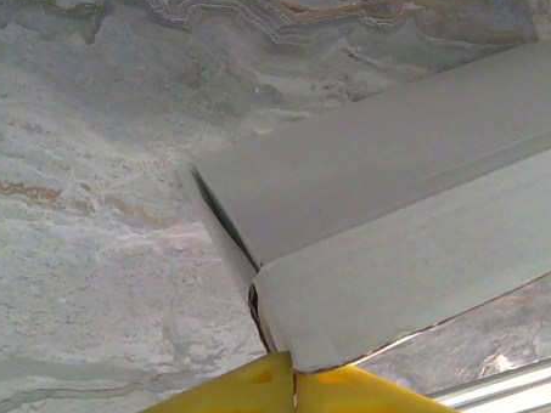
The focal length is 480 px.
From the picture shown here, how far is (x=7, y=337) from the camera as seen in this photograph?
234mm

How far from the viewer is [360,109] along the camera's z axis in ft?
0.714

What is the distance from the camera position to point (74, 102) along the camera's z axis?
0.201m

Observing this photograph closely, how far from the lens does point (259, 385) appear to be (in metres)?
0.076

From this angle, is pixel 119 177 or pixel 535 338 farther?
pixel 535 338

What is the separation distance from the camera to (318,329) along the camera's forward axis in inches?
3.39

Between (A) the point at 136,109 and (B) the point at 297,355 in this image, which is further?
(A) the point at 136,109

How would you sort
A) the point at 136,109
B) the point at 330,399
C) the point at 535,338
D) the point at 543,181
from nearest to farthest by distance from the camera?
the point at 330,399 < the point at 543,181 < the point at 136,109 < the point at 535,338

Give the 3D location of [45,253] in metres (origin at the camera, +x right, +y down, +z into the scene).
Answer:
(-0.106, 0.022, 0.223)

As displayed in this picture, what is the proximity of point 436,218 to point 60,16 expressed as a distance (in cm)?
16.8

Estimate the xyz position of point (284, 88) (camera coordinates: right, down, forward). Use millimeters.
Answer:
(4, -56, 223)

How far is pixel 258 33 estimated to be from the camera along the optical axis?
0.210m

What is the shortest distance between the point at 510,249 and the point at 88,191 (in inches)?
7.13

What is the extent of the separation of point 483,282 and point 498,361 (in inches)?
11.90

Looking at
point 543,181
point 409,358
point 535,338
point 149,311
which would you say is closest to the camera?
point 543,181

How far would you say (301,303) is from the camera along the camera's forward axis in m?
0.089

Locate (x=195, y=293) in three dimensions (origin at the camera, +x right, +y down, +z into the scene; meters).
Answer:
(-0.042, 0.046, 0.253)

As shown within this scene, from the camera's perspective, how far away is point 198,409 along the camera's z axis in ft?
0.230

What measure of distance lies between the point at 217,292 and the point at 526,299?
0.719 ft

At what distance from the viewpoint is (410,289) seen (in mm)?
89

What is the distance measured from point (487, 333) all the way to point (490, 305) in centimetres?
2.4

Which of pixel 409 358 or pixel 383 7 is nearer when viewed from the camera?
pixel 383 7
